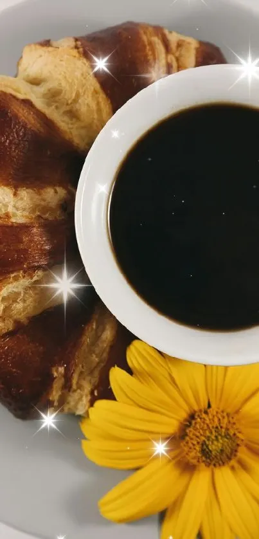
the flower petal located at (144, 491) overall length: 2.9 centimetres
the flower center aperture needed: 1.9 centimetres
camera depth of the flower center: 23.9 centimetres
